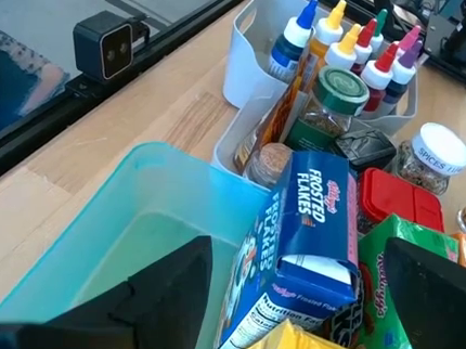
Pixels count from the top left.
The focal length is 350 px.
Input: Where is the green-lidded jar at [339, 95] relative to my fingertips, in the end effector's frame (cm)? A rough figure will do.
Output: right 4 cm / up 3 cm / forward 18 cm
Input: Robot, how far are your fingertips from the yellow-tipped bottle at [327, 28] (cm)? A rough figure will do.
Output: 29 cm
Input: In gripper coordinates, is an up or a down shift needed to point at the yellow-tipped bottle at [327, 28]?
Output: up
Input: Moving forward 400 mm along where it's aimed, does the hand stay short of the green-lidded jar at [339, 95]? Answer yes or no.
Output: no
